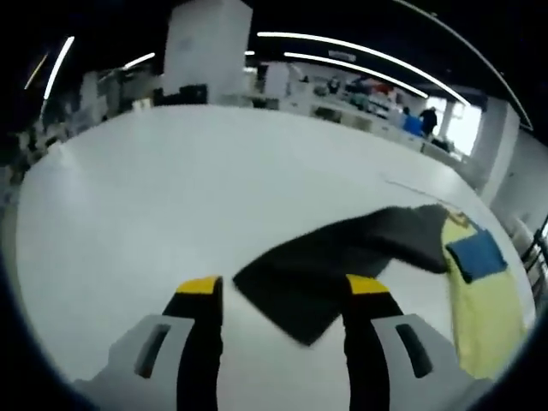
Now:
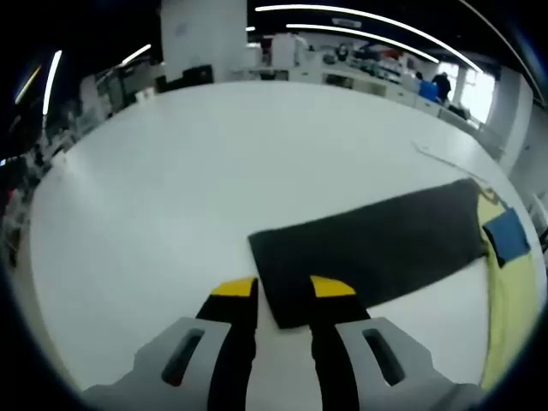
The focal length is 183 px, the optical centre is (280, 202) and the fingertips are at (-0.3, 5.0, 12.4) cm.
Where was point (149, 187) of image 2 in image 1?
[137, 191]
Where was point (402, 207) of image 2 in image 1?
[361, 227]
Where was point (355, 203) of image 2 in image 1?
[321, 222]
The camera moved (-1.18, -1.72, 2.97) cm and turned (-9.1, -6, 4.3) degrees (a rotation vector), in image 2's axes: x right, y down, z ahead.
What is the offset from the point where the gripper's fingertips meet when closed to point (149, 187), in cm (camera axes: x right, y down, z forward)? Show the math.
Match in image 1: (137, 191)
Lens distortion: too large to triangulate
Depth ~ 21.3 cm
Right of the camera ~ -18.9 cm
Down from the camera ~ -2.3 cm
Offset = (right, down, depth) - fingertips = (-18.9, -2.3, 21.3) - (-0.3, 5.0, 12.4) = (-18.6, -7.3, 8.9) cm
Would closing now pinch that exact spot? no
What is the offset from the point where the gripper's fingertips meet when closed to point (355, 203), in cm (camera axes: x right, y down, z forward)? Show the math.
Match in image 1: (321, 222)
Lens distortion: too large to triangulate
Depth ~ 19.3 cm
Right of the camera ~ 8.4 cm
Down from the camera ~ 0.1 cm
Offset = (right, down, depth) - fingertips = (8.4, 0.1, 19.3) - (-0.3, 5.0, 12.4) = (8.7, -4.9, 6.9) cm
Would closing now pinch that exact spot? no
